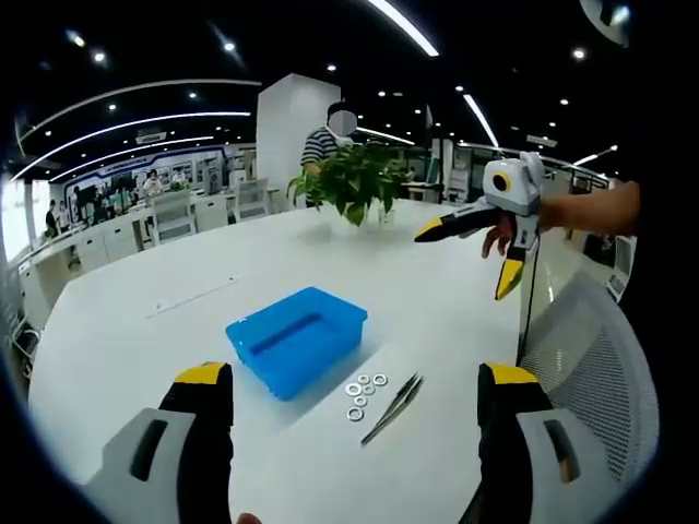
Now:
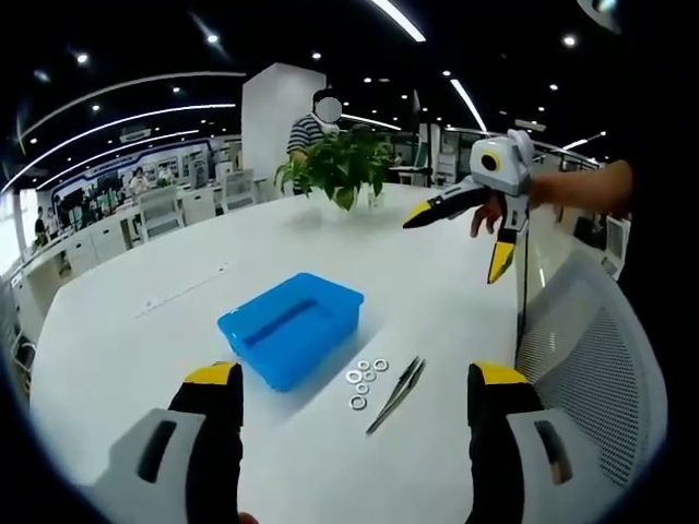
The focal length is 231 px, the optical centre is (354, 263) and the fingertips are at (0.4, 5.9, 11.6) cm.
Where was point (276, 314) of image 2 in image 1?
[283, 326]
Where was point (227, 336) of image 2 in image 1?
[234, 344]
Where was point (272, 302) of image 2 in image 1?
[279, 314]
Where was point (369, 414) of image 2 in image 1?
[365, 425]
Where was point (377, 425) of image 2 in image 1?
[373, 436]
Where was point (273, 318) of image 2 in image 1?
[280, 329]
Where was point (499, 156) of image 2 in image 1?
[510, 177]
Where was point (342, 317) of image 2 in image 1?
[346, 331]
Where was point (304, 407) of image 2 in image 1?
[304, 416]
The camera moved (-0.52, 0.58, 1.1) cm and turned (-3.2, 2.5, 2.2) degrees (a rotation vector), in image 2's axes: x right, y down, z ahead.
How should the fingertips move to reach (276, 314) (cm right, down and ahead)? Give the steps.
Same point in image 1: (283, 326)
Lens distortion: small
Without the rotation = (283, 326) rotated by (3.2, -2.5, -2.2) degrees = (275, 316)
Parallax in y = 316 - 314 = 2 px, too small to triangulate
Estimated depth ≈ 33.3 cm
Right of the camera ≈ -11.9 cm
Down from the camera ≈ 7.9 cm
Offset = (right, down, depth) - fingertips = (-11.9, 7.9, 33.3) - (0.4, 5.9, 11.6) = (-12.3, 2.0, 21.7) cm
Between the fingers? no
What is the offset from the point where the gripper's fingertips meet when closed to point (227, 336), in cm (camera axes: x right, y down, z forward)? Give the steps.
Same point in image 1: (234, 344)
Lens distortion: too large to triangulate
Estimated depth ≈ 22.8 cm
Right of the camera ≈ -14.6 cm
Down from the camera ≈ 8.5 cm
Offset = (right, down, depth) - fingertips = (-14.6, 8.5, 22.8) - (0.4, 5.9, 11.6) = (-15.0, 2.6, 11.2) cm
Between the fingers? no
